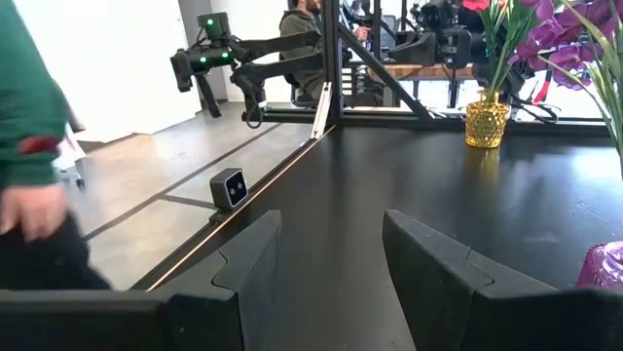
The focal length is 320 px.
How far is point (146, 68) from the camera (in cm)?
374.2
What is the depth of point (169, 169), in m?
2.700
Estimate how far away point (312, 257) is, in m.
0.338
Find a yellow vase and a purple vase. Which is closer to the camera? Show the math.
Yellow vase: pixel (488, 112), depth ≈ 56.8 cm
Purple vase: pixel (602, 268), depth ≈ 20.3 cm
Comparison: 20.3 < 56.8
Closer: purple vase
